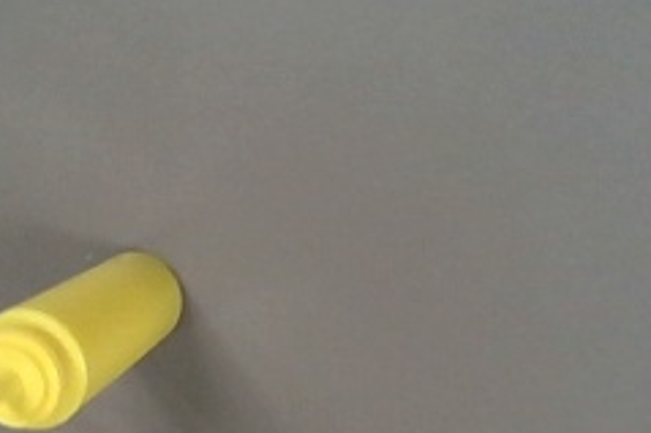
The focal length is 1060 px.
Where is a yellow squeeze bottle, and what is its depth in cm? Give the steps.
Position in the image: (44, 358)
Endpoints: (7, 309), (41, 427)
Size in the image = sqrt((41 - 7)^2 + (427 - 309)^2) = 123 px
True size ≈ 4.7 cm
Depth = focal length * true size / size in the image = 1060 * 4.7 / 123 = 40.5 cm
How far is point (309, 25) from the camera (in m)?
0.47
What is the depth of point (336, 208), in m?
0.49
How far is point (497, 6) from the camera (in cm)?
45.0
